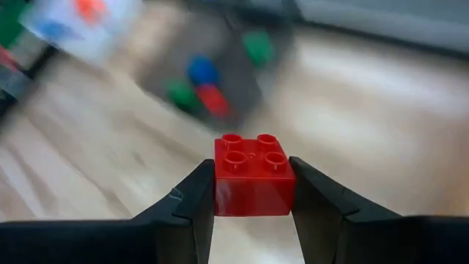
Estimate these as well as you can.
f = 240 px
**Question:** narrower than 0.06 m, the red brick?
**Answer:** yes

